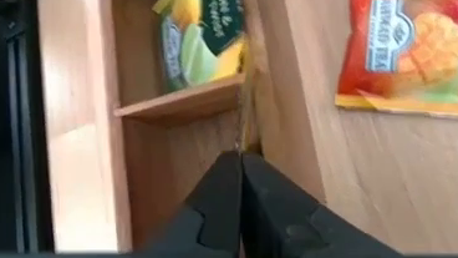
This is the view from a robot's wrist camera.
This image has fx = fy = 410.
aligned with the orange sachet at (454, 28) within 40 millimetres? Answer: no
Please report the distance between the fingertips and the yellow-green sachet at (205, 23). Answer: The distance separating the yellow-green sachet at (205, 23) from the fingertips is 89 millimetres.
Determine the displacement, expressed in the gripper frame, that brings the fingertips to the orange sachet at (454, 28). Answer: The fingertips will meet the orange sachet at (454, 28) after a gripper-frame move of 89 millimetres to the right, 29 millimetres up and 65 millimetres forward.
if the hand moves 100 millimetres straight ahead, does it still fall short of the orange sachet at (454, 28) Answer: no
